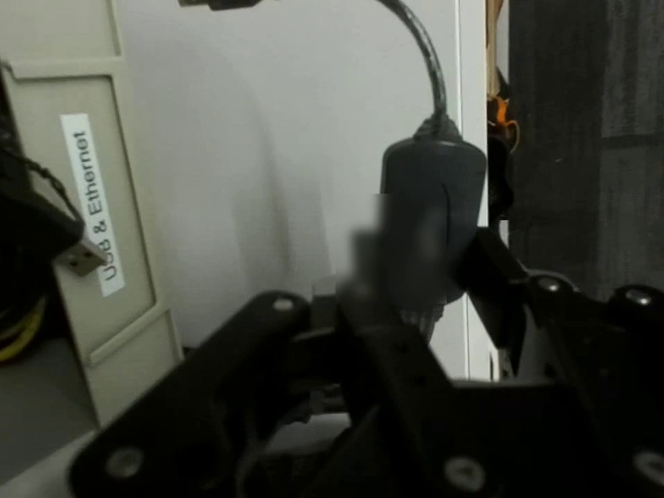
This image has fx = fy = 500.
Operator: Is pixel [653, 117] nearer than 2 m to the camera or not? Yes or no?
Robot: yes
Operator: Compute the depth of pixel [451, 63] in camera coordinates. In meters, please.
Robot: 0.509 m
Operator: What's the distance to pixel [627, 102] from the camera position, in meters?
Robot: 1.505 m
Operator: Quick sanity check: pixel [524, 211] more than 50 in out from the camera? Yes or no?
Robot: yes
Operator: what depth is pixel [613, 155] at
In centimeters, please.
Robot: 157.5 cm
